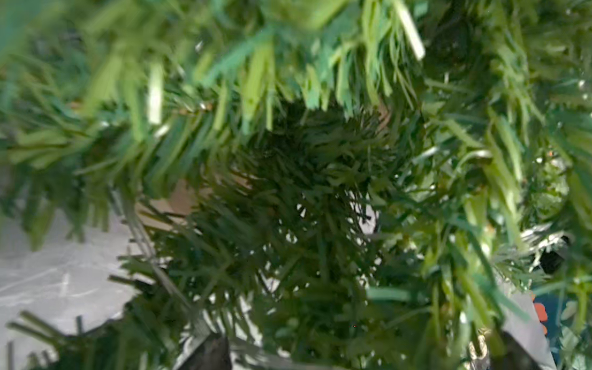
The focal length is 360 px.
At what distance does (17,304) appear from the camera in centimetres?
20.9

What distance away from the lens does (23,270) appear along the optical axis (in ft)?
0.702

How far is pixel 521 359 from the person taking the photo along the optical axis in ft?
0.246

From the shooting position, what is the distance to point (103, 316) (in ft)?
0.747
